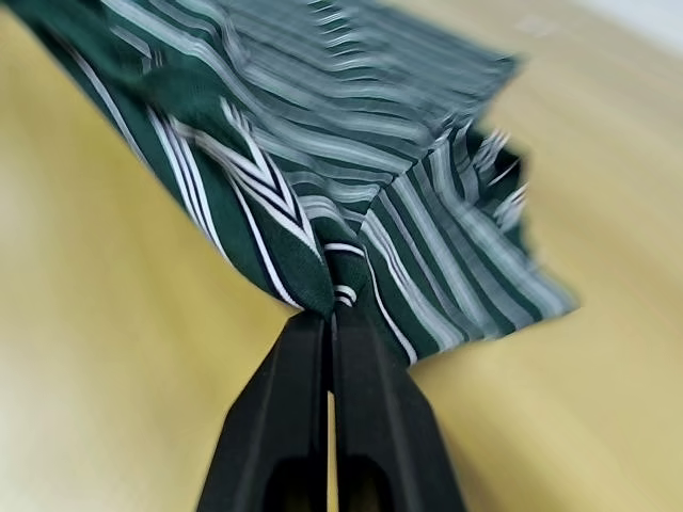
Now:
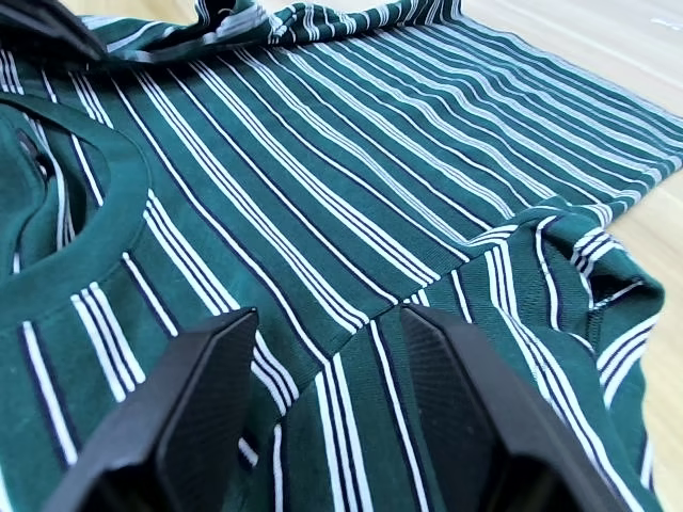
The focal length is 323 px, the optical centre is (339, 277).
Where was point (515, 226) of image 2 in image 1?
moved
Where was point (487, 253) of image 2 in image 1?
moved
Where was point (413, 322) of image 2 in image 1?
on the gripper
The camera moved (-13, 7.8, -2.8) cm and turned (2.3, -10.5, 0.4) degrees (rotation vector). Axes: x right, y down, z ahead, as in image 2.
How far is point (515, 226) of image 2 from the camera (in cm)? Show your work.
Match in image 1: it moved, so can't triangulate
Depth by eye: about 14.6 cm
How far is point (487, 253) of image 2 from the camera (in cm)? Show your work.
Match in image 1: it moved, so can't triangulate
Depth by eye: about 14.0 cm
